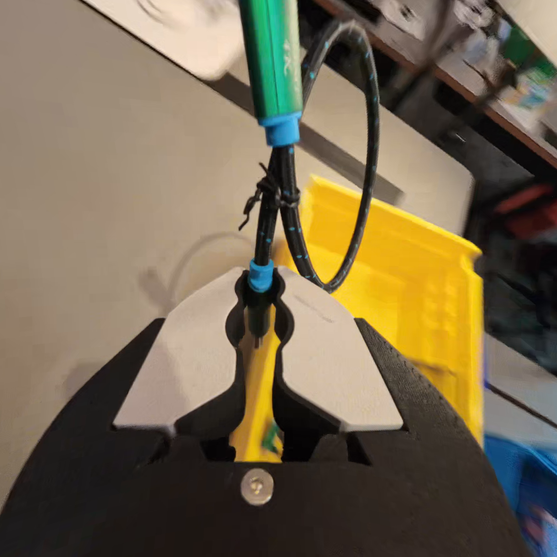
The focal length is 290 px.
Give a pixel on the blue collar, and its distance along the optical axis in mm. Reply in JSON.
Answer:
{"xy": [260, 274], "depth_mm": 113}

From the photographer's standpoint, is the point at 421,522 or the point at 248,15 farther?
the point at 248,15

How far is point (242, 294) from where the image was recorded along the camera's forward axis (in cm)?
12.2

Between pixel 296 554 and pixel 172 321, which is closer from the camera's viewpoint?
pixel 296 554

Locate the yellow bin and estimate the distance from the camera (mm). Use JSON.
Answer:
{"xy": [420, 280], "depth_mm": 387}

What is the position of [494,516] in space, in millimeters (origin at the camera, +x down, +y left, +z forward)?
(41, -37, 50)

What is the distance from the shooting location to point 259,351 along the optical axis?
0.825ft

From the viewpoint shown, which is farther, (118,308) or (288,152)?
(118,308)

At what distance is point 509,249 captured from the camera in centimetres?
233.4

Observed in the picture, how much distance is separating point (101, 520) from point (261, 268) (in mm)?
84

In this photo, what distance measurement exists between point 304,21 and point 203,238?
166.6 centimetres

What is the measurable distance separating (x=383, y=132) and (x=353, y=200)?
11.13 inches

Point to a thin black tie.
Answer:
(269, 195)

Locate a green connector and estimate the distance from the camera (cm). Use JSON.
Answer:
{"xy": [272, 59], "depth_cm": 7.8}

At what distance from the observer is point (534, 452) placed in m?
0.55

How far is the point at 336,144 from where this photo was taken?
1.507ft

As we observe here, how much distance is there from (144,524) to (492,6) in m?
2.43

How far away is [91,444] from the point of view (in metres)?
0.06

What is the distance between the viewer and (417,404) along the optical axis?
0.07m

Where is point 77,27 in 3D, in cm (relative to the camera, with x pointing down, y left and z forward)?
(-31.8, 25.7, 36.1)

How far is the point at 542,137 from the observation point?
148.0 cm
